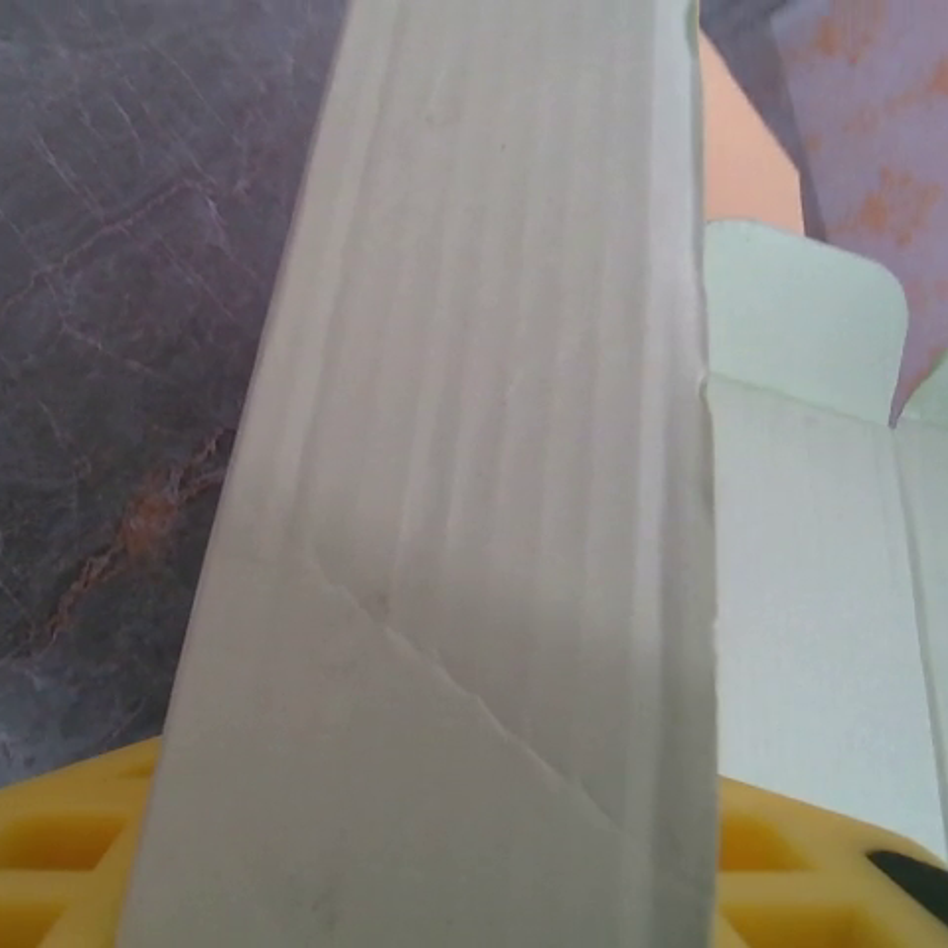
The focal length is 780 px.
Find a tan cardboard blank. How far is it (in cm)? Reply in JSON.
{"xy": [443, 729], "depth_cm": 5.9}
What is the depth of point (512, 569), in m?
0.06
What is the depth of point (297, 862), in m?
0.06
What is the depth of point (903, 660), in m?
0.17
